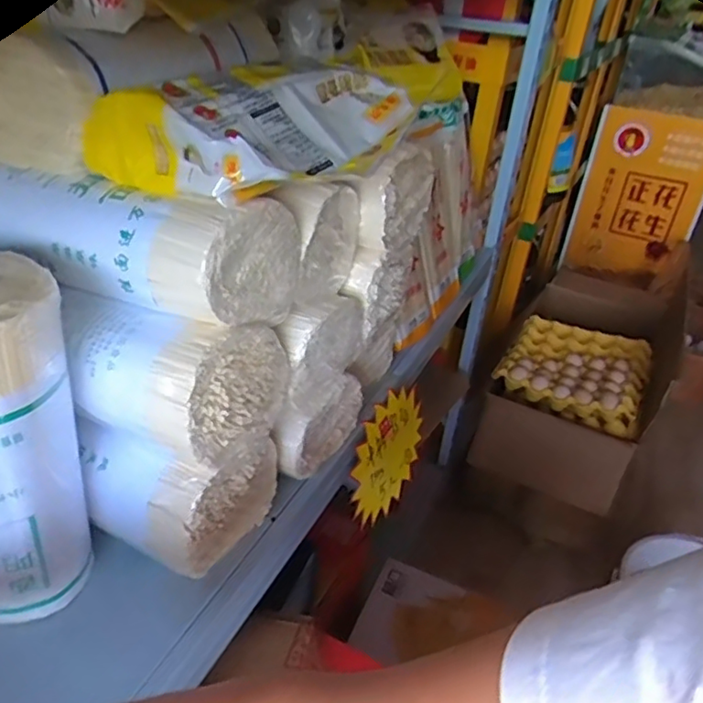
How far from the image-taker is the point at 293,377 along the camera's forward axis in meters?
0.508

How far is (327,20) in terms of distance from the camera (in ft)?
1.958

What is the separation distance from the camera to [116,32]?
419 millimetres

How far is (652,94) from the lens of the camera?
1451 millimetres

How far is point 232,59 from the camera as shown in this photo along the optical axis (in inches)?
20.47

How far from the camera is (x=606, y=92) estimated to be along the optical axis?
5.123ft

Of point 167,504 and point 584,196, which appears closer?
point 167,504

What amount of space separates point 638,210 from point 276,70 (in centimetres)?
155.3

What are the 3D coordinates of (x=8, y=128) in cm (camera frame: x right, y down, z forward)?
(-25.3, -16.5, 44.3)

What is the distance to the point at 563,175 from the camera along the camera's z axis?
4.758 feet

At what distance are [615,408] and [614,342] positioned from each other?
0.663 ft

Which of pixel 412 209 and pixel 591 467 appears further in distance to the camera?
pixel 591 467

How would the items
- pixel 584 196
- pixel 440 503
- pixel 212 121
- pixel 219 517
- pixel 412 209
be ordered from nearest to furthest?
pixel 212 121 < pixel 219 517 < pixel 412 209 < pixel 440 503 < pixel 584 196

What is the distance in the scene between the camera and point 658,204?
5.487ft

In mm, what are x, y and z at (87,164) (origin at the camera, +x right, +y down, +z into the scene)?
(-189, -134, 430)

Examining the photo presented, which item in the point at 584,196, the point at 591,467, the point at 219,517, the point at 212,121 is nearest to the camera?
the point at 212,121

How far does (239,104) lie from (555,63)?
2.902 feet

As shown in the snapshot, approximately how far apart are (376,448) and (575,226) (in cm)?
154.6

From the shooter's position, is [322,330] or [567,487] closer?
[322,330]

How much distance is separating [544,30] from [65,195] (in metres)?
0.670

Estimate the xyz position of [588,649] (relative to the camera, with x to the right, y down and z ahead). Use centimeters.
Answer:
(7.1, 9.0, 18.1)

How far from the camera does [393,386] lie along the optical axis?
0.715 m

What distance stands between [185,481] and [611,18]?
1.427 metres
